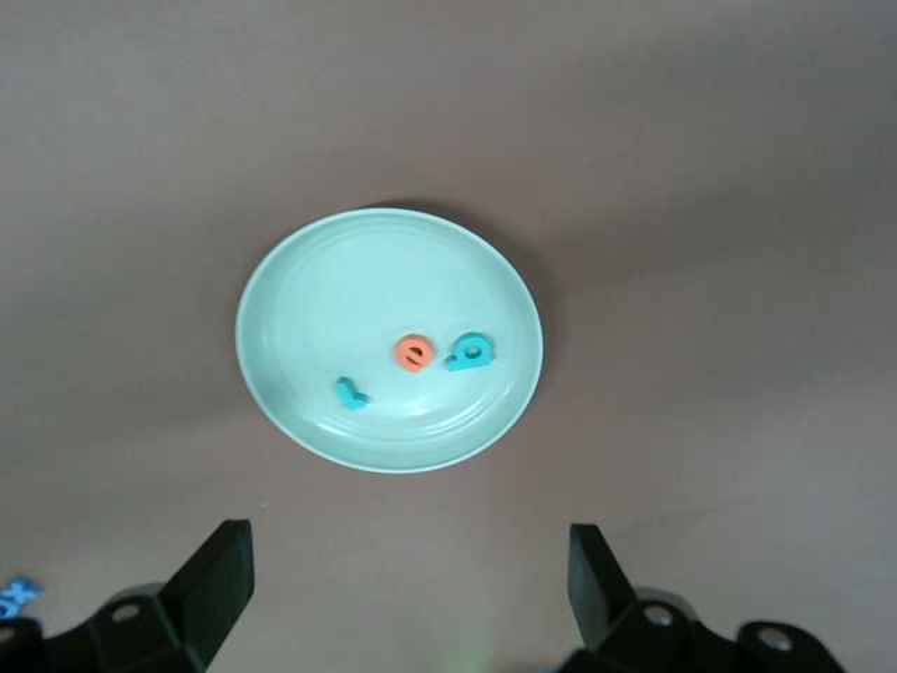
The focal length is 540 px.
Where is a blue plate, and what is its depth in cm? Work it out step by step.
Position in the image: (362, 279)
Edge pixels: (237, 340), (541, 340)
Size in pixels = 541 − 237 = 304 px
True size ≈ 19.6 cm
Distance = focal length × true size ÷ size in pixels = 540 × 19.6 ÷ 304 = 34.8 cm
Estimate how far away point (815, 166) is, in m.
0.318
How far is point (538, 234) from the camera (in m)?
0.339
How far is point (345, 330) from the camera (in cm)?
36.7
